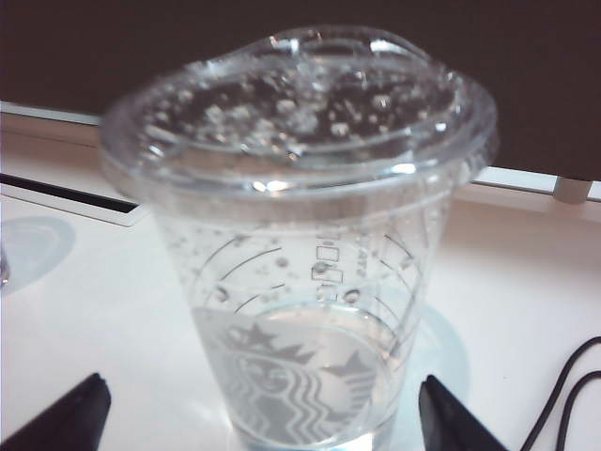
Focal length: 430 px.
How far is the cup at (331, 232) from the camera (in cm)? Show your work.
Real size ≈ 24.8 cm
Opposite edges: (189, 305), (495, 149)
Size in the image = √((495 − 189)² + (305 − 149)²) = 343 px
Depth = focal length × real size ÷ size in the image = 430 × 24.8 ÷ 343 = 31.1 cm
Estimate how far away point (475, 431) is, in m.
0.079
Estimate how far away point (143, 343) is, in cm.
23.0
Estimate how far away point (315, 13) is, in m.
0.320
